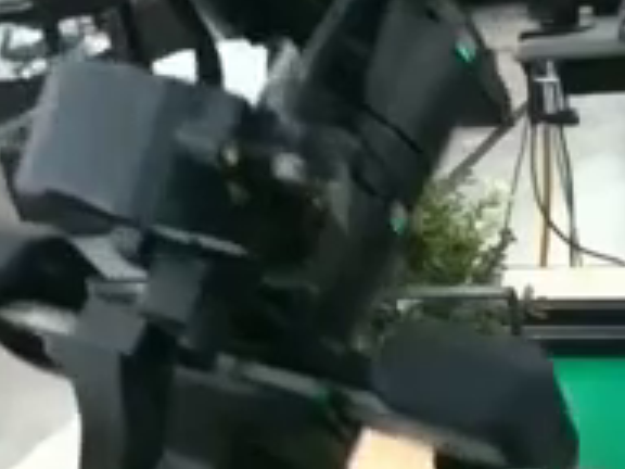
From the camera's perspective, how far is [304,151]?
0.259 m

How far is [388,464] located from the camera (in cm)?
40.4

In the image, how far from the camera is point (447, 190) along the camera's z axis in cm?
54.4

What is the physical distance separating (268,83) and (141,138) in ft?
0.240

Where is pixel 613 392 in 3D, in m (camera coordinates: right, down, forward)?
(0.209, 0.109, 0.706)

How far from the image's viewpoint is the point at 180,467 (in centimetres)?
25.7

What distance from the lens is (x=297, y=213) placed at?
259 millimetres

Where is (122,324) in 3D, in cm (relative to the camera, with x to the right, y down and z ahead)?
(-4.7, 2.3, 27.6)

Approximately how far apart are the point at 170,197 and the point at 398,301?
296 mm

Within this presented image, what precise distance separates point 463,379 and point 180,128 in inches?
3.13

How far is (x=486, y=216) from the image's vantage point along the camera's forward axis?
0.547 metres

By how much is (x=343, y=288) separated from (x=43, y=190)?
7.7 centimetres

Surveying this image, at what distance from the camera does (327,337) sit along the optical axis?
0.265 m

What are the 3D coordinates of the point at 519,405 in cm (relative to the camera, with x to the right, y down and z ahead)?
(4.6, 3.8, 22.6)

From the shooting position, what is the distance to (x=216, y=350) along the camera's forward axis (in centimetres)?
27.0

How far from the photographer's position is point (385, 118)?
0.296 m
